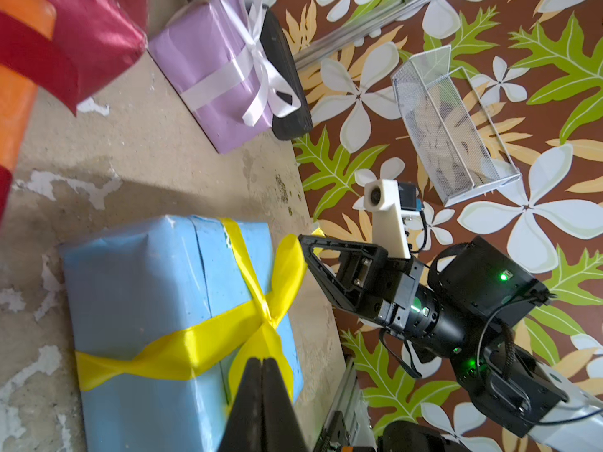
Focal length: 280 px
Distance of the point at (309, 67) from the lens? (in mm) 786
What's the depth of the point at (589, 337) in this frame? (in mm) 589
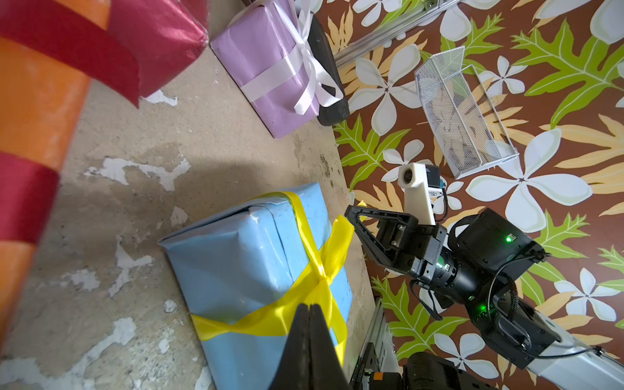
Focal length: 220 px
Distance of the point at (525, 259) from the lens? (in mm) 257
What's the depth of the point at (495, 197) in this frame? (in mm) 561
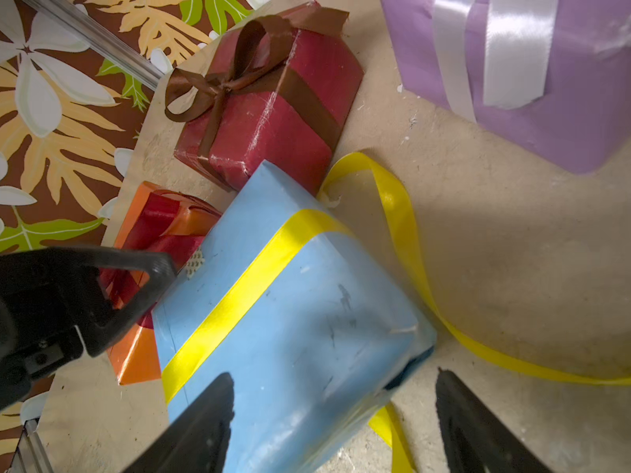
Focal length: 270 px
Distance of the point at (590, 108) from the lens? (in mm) 96
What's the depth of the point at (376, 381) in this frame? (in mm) 102
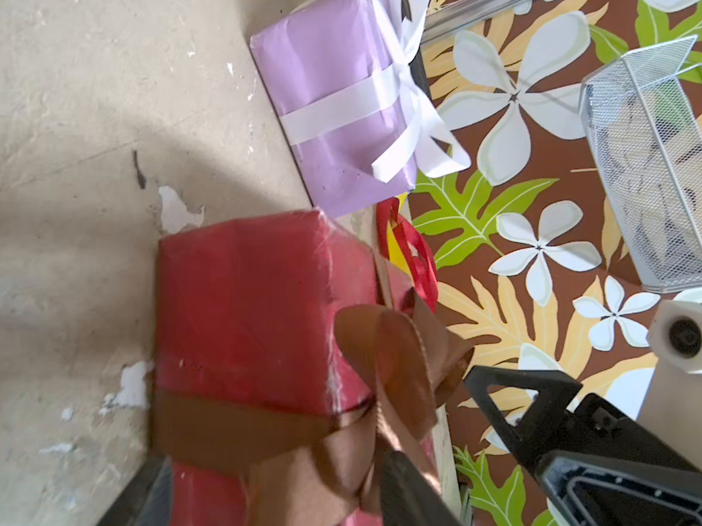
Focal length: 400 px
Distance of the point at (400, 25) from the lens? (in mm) 309
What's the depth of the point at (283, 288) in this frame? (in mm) 132
